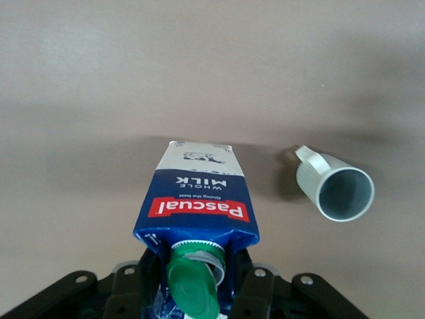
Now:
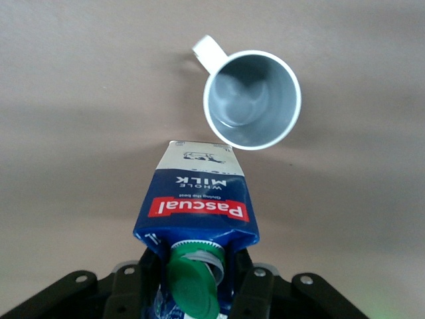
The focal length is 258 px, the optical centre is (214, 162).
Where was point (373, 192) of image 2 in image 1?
[408, 238]
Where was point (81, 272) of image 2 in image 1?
on the gripper
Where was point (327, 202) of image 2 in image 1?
[374, 244]
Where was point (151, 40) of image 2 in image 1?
[264, 139]
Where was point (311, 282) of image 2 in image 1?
on the gripper
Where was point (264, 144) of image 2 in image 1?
[349, 218]
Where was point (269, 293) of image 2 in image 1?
on the gripper
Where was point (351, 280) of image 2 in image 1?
[390, 303]
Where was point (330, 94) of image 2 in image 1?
[379, 173]
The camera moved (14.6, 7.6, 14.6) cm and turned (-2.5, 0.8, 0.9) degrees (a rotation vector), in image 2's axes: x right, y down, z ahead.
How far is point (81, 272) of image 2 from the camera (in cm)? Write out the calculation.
Same point in image 1: it moves with the camera, so can't triangulate
Depth ~ 10.9 cm
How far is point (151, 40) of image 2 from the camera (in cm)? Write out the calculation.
Same point in image 1: (264, 139)
Lens distortion: small
With the camera's turn undone = (264, 139) rotated by (2.5, -0.8, -0.9) degrees = (260, 127)
Shift in x = 260 - 151 = 109 px
Pixels from centre = 260 - 214 = 46 px
Depth = (focal length * move right - pixels from centre * move ahead) / shift = (258 * 14.6 - 46 * 14.6) / 109 = (3766.8 - 671.6) / 109 = 3095.2 / 109 = 28.4 cm
